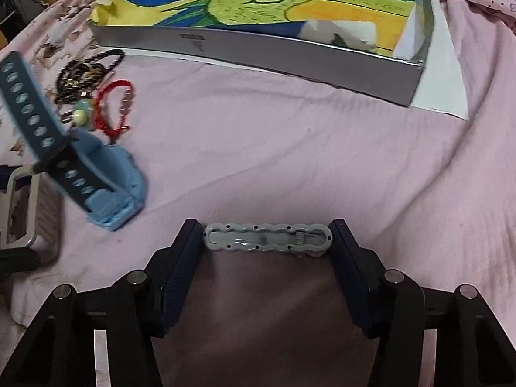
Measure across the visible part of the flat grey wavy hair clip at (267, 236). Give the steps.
Actual size: about 1.2 cm
Edges: (267, 252), (268, 224)
Apparent size = sqrt((268 - 267)^2 + (252 - 224)^2) = 28 px
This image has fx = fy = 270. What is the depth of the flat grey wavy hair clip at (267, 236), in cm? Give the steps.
Depth = focal length * actual size / apparent size = 270 * 1.2 / 28 = 11.6 cm
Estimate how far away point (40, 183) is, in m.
0.125
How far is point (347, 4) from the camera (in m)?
0.234
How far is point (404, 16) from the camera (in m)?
0.214
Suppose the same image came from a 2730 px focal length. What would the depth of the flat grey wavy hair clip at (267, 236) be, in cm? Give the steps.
Depth = focal length * actual size / apparent size = 2730 * 1.2 / 28 = 117.0 cm
